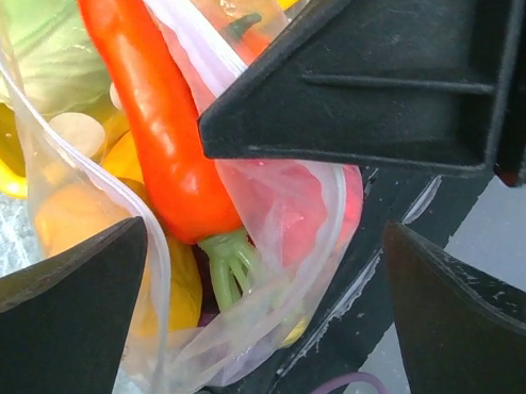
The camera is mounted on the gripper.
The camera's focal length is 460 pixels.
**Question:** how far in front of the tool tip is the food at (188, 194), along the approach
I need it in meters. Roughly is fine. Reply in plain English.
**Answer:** 0.03m from the fingertips.

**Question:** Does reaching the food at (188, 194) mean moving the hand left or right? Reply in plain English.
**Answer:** Left, as far as I can tell.

